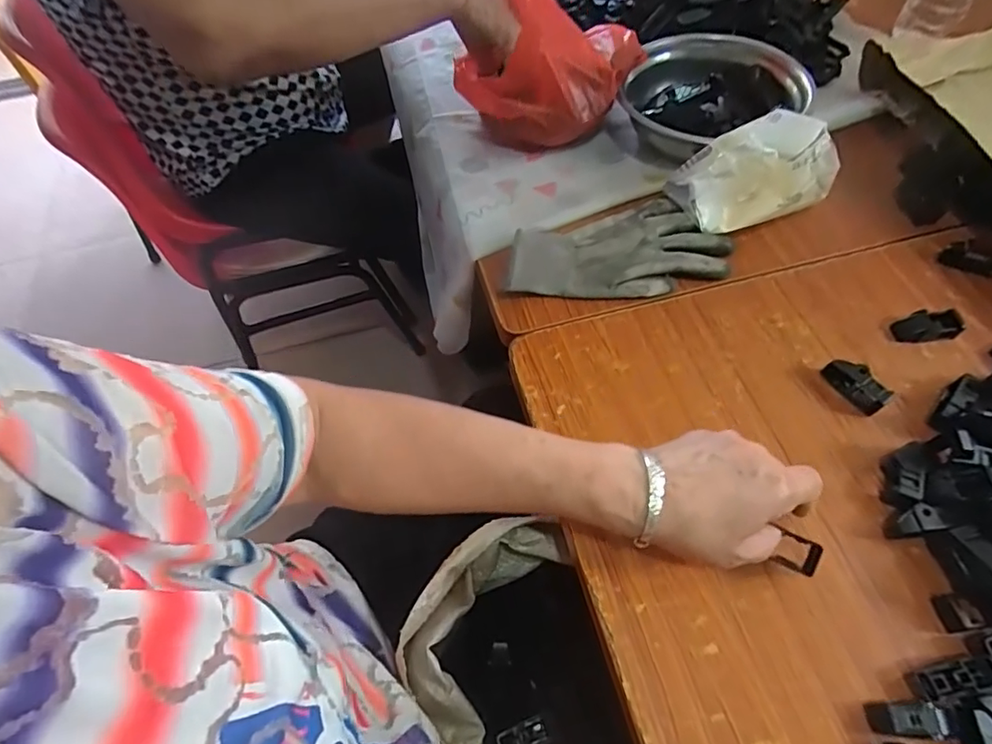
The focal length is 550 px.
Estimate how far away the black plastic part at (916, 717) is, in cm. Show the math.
Edge pixels: (865, 714), (957, 724)
Real size ≈ 5.6 cm
Size in the image = √((957 − 865)² + (724 − 714)²) = 93 px
Distance = focal length × real size / size in the image = 550 × 5.6 / 93 = 33.1 cm
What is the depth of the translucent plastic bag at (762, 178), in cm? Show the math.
Edge pixels: (670, 198), (826, 123)
Real size ≈ 16.5 cm
Size in the image = √((826 − 670)² + (198 − 123)²) = 173 px
Distance = focal length × real size / size in the image = 550 × 16.5 / 173 = 52.5 cm
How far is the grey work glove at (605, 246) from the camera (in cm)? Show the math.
Edge pixels: (507, 291), (730, 239)
Real size ≈ 21.8 cm
Size in the image = √((730 − 507)² + (291 − 239)²) = 229 px
Distance = focal length × real size / size in the image = 550 × 21.8 / 229 = 52.4 cm
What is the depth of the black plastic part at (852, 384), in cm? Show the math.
Edge pixels: (831, 360), (882, 407)
Real size ≈ 5.7 cm
Size in the image = √((882 − 831)² + (407 − 360)²) = 69 px
Distance = focal length × real size / size in the image = 550 × 5.7 / 69 = 45.4 cm
